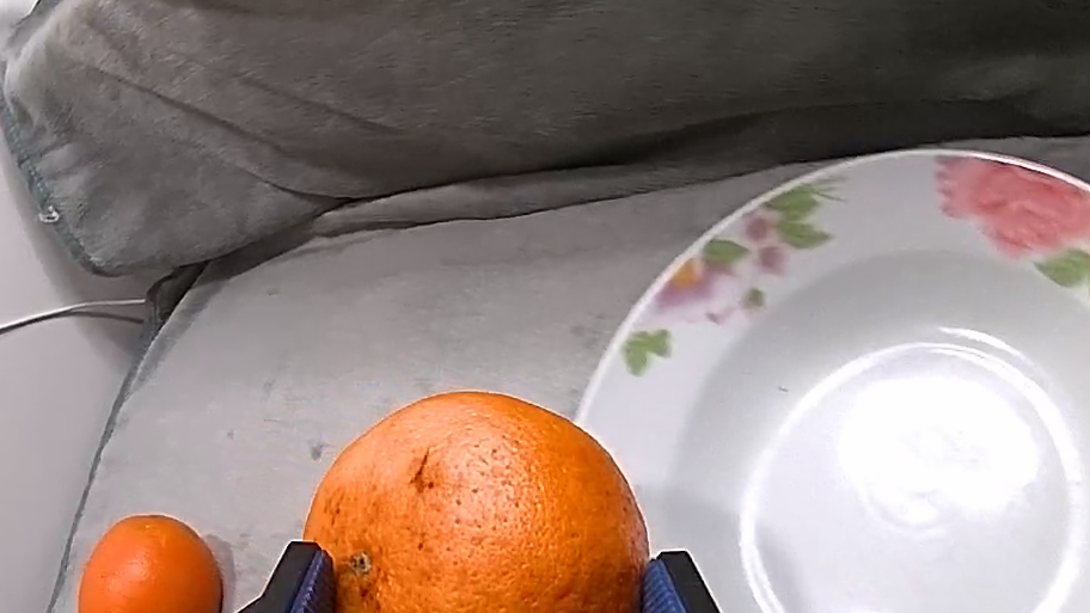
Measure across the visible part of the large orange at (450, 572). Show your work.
True size: about 5.2 cm
Endpoints: (329, 553), (637, 603)
Size in pixels = sqrt((637 - 329)^2 + (603 - 553)^2) = 312 px
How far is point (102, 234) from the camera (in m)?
0.40
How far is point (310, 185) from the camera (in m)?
0.36
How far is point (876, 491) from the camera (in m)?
0.17
